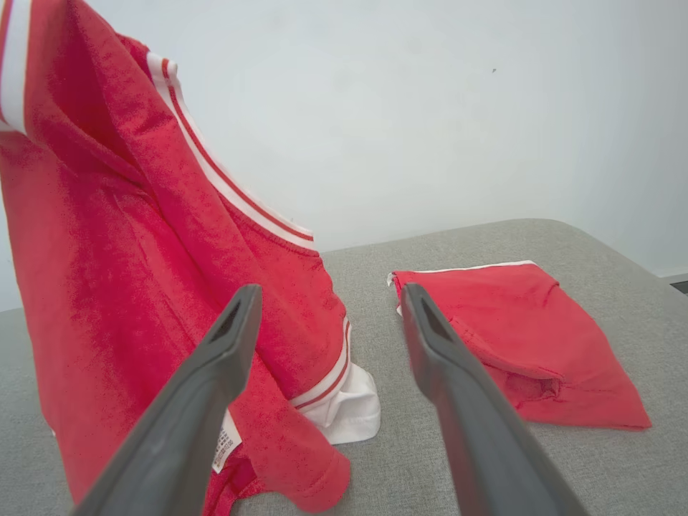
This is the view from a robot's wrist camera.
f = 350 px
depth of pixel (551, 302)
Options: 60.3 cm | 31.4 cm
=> 31.4 cm
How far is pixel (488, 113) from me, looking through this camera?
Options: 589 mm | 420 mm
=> 589 mm
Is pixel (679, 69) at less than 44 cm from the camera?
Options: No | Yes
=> No
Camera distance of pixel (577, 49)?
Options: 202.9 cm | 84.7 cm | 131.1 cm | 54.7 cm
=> 54.7 cm
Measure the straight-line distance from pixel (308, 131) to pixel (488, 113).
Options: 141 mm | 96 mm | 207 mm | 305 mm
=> 305 mm
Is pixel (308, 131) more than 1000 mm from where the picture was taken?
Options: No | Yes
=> No
